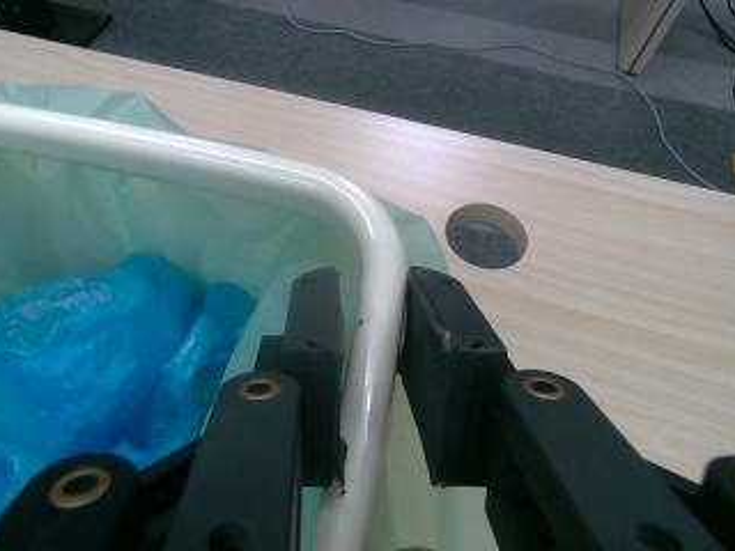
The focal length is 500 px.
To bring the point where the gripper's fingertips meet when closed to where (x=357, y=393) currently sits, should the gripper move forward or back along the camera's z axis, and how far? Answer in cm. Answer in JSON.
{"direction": "back", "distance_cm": 3.1}

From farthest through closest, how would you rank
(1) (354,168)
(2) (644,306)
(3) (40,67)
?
(3) (40,67) > (1) (354,168) > (2) (644,306)

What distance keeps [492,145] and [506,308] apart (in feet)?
0.419

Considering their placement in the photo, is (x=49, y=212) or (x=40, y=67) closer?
(x=49, y=212)

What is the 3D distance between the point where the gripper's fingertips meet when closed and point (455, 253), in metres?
0.198

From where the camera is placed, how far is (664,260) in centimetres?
31.2

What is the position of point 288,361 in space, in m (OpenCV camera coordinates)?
(-0.012, 0.013, 0.072)

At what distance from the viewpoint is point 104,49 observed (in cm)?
133.0

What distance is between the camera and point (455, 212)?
0.320 meters

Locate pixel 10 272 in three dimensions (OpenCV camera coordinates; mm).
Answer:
(-115, -1, 151)

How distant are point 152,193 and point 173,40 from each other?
1.489 meters

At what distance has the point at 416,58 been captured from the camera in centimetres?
142.2

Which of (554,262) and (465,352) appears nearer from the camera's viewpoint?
(465,352)

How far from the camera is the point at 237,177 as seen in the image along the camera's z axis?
0.340 feet

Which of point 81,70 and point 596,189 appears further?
point 81,70

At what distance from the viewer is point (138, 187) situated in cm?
12.7

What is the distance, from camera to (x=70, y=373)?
0.123 metres

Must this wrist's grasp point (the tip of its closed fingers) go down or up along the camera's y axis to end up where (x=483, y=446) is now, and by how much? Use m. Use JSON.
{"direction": "down", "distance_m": 0.020}

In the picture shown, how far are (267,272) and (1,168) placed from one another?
7.5 centimetres

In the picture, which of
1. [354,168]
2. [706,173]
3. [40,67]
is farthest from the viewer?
[706,173]

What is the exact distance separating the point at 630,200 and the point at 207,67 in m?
1.267

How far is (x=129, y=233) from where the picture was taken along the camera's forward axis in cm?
14.7

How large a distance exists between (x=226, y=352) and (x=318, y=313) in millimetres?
78

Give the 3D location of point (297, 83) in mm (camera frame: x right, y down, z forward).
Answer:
(-188, -511, 1317)

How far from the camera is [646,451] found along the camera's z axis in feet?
0.820

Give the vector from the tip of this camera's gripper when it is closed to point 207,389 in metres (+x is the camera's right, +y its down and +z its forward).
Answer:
(-0.046, 0.026, 0.029)

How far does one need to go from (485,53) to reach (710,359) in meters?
1.373
